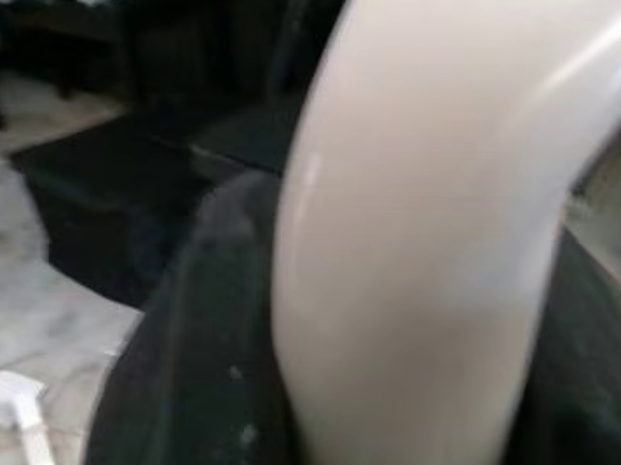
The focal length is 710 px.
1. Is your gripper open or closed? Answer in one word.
Unclear
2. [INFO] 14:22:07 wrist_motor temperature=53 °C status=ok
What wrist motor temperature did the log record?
53 °C
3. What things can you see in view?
Curved pale object, dark fabric, black flat-sided object, white item, light floor
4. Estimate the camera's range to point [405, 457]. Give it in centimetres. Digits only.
6.2
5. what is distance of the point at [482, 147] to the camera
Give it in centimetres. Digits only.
6.5
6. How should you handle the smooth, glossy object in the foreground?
Hold it with a firm, even grip, since its smooth surface could slip.
